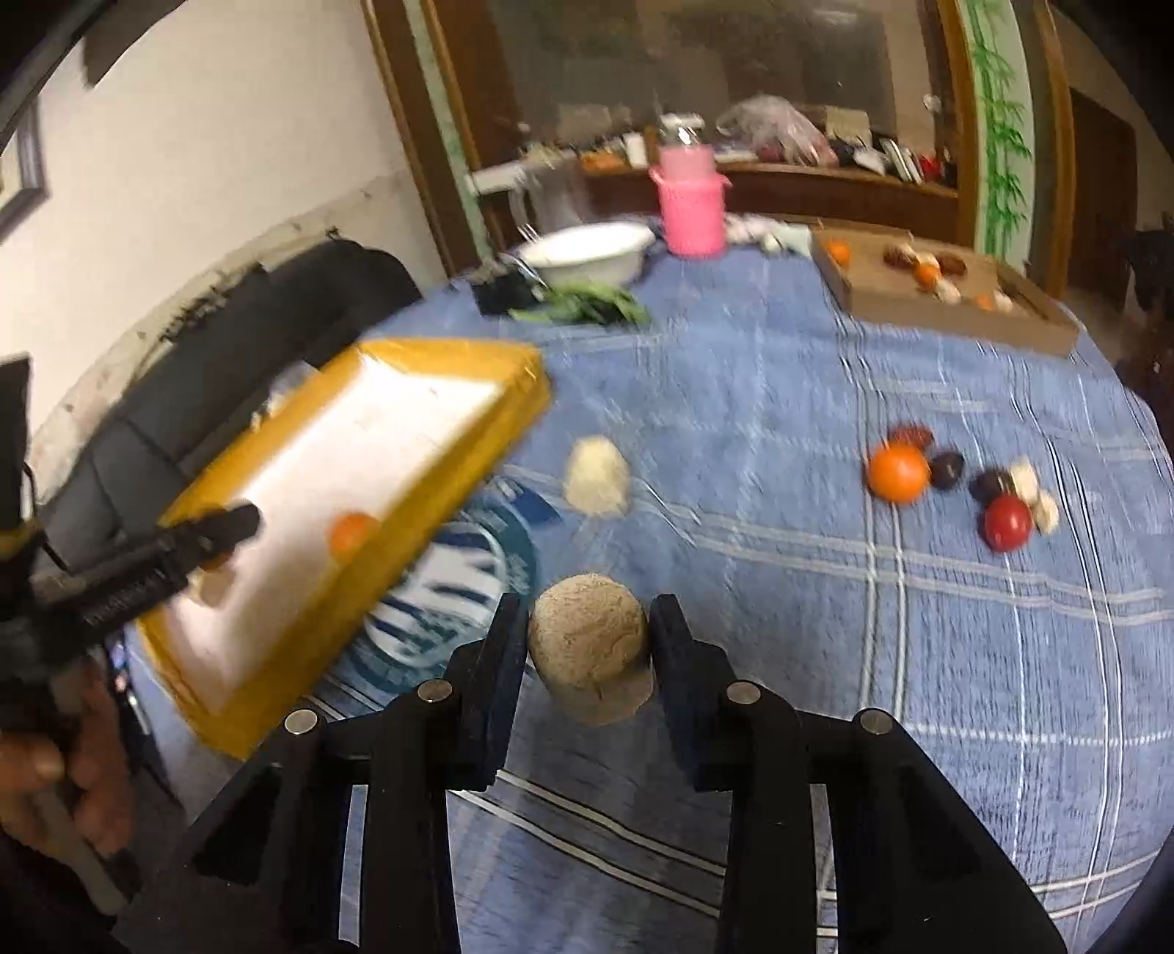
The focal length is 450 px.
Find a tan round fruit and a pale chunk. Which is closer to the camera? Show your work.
Tan round fruit: pixel (589, 646), depth ≈ 10.6 cm
Pale chunk: pixel (596, 478), depth ≈ 21.7 cm
Comparison: 10.6 < 21.7
Answer: tan round fruit
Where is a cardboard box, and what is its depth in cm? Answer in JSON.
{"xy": [947, 309], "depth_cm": 28.0}
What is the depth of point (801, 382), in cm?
27.0
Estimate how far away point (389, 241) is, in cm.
130.6
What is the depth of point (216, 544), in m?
0.14
